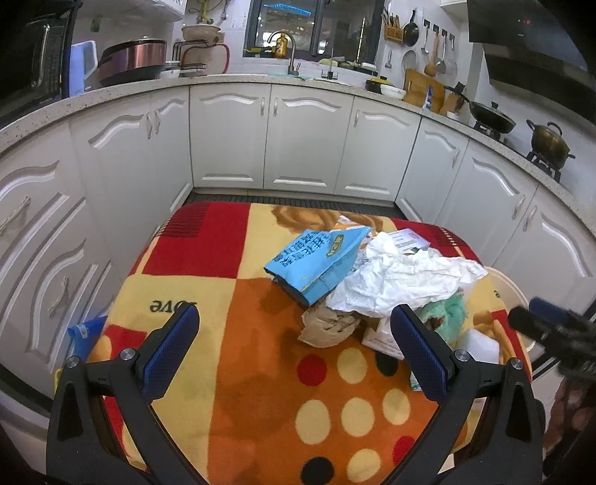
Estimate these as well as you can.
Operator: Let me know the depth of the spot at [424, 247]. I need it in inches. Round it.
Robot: 11in.
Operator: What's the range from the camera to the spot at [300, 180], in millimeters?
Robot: 1389mm.
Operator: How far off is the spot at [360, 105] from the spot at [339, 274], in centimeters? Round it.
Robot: 125cm.
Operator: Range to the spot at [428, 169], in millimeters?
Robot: 1118mm.
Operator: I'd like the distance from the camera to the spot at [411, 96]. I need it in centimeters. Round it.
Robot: 117cm.
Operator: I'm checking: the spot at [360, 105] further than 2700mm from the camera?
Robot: No.
